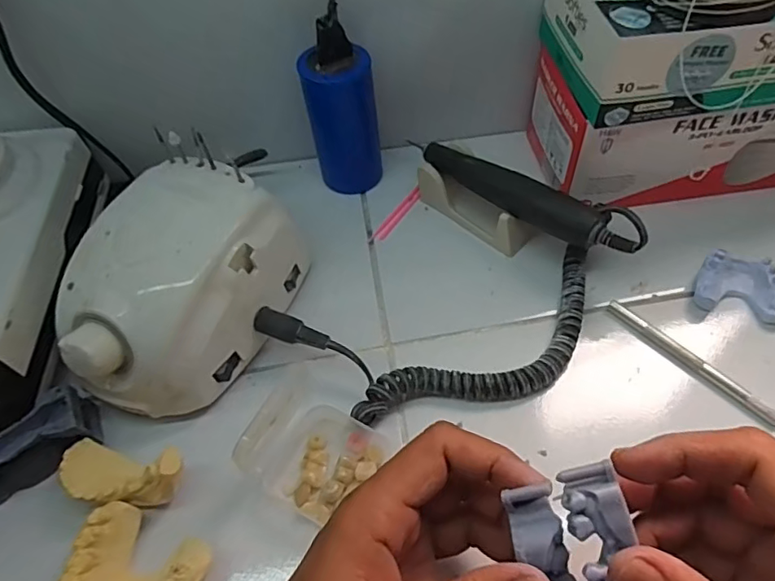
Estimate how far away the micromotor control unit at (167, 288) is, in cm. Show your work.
Edge pixels: (250, 176), (93, 395)
Physical size: about 15.9 cm
Size in the image = sqrt((250 - 93)^2 + (395 - 176)^2) = 269 px
Focal length: about 530 px
Distance = focal length * physical size / size in the image = 530 * 15.9 / 269 = 31.3 cm
